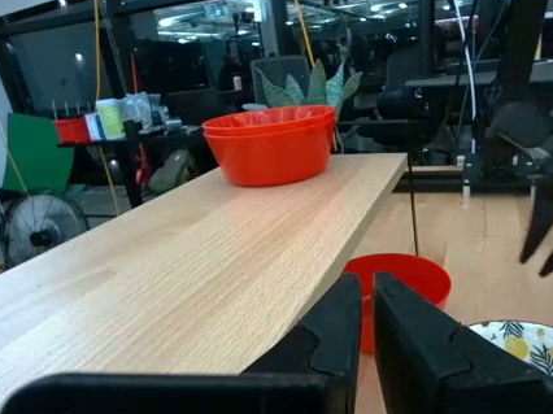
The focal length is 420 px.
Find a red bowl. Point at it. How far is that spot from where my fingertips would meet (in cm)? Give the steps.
Where the fingertips would meet: at (367, 293), depth: about 11.0 cm
Red bowl: at (268, 158), depth: about 35.5 cm
Ahead = object depth - fingertip depth = 35.5 - 11.0 = 24.5 cm
Right of the fingertips: about -6.1 cm
Down from the fingertips: about -7.0 cm
Total distance = sqrt(ahead^2 + right^2 + down^2) = sqrt(24.5^2 + (-6.1)^2 + (-7.0)^2) = 26.2 cm
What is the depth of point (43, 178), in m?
3.07
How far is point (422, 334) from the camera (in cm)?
7.1
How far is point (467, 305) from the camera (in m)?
0.42
